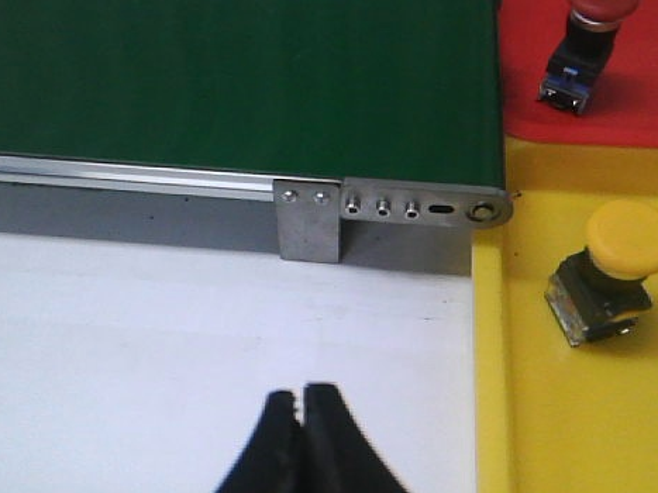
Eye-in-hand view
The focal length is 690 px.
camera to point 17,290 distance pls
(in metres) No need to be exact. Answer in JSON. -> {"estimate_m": 0.38}
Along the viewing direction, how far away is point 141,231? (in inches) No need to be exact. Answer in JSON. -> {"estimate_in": 16}
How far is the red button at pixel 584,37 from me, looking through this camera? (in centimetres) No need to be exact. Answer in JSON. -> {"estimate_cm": 40}
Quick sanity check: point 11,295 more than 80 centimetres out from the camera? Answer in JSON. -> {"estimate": false}
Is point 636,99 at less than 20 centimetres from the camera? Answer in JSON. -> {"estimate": false}
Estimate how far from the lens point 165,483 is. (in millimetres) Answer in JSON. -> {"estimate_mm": 319}
